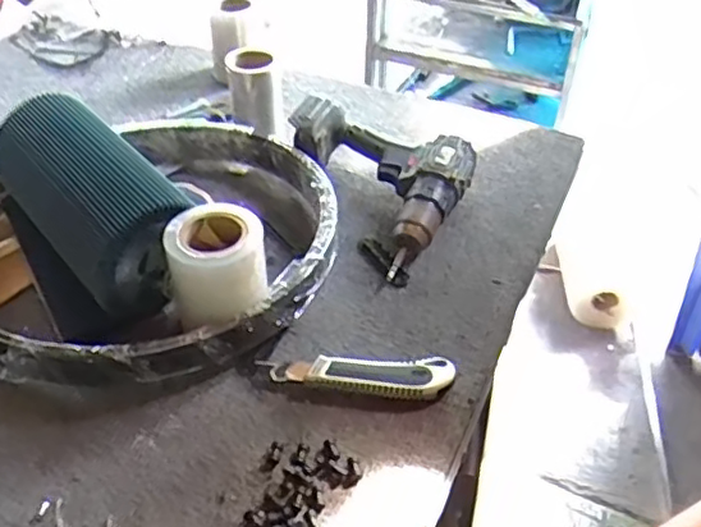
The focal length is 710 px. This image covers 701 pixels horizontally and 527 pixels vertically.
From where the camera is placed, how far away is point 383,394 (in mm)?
595

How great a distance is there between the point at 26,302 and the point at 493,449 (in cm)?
141.4

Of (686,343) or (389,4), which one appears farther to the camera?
(389,4)

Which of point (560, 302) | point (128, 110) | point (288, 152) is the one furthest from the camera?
point (560, 302)

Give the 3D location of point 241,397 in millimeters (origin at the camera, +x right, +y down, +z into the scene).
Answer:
(-93, 113, 606)

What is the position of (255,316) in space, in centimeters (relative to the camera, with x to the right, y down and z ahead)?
(-8.1, 4.5, 60.8)

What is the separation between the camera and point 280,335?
656 mm

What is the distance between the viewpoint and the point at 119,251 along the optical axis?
0.615 meters

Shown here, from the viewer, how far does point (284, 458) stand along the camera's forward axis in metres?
0.560

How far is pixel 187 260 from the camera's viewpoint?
0.580 meters

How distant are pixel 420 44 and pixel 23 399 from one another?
233.2 centimetres

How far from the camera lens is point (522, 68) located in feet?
7.964

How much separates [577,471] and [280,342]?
1.446 meters

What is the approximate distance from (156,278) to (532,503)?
56.03 inches

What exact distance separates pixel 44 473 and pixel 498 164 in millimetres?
598

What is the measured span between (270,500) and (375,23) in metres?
2.381

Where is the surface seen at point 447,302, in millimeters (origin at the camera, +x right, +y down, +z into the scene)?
(94, 38, 692)

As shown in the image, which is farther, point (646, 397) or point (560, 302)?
point (560, 302)

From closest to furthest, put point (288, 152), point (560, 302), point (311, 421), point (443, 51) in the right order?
point (311, 421)
point (288, 152)
point (560, 302)
point (443, 51)

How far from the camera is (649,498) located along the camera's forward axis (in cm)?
179.0

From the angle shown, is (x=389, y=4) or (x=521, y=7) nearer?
(x=521, y=7)

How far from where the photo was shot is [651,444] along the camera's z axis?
1.930 m

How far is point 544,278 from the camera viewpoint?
2.465 meters
